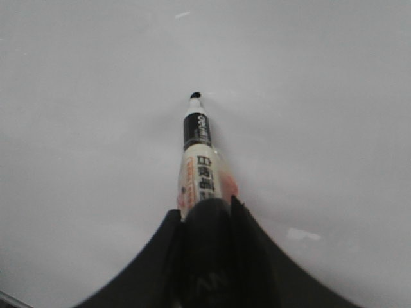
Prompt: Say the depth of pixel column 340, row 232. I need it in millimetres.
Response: 197 mm

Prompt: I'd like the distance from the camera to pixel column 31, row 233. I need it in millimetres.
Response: 347 mm

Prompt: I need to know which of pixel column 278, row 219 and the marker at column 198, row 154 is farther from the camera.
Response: Pixel column 278, row 219

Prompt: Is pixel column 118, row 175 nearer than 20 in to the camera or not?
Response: Yes

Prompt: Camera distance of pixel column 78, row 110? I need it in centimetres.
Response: 26.1 cm

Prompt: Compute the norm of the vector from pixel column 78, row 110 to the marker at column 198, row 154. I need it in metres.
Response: 0.144 m

